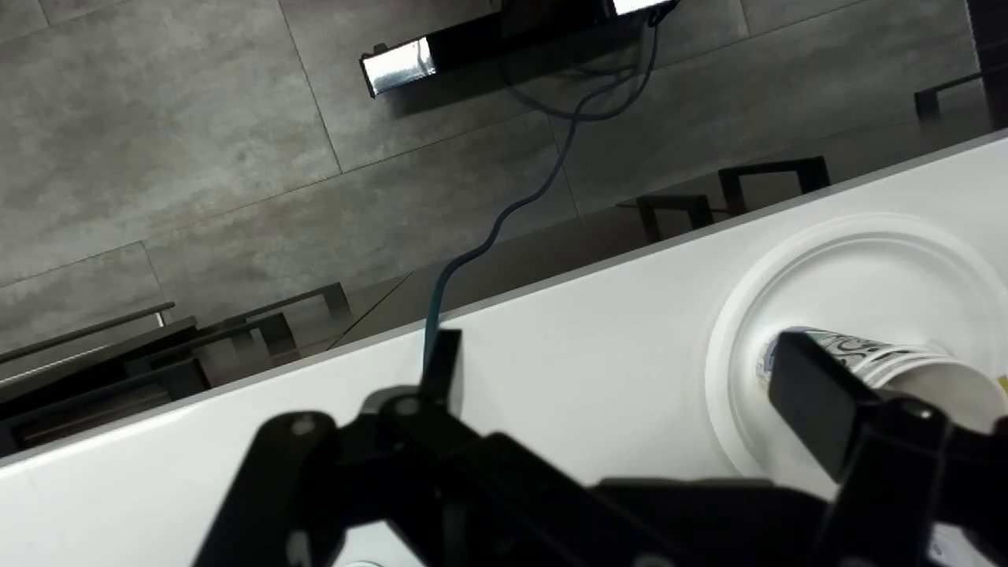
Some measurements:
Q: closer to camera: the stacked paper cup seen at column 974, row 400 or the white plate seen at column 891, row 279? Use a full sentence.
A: In the comparison between the stacked paper cup seen at column 974, row 400 and the white plate seen at column 891, row 279, the closer to the camera is the stacked paper cup.
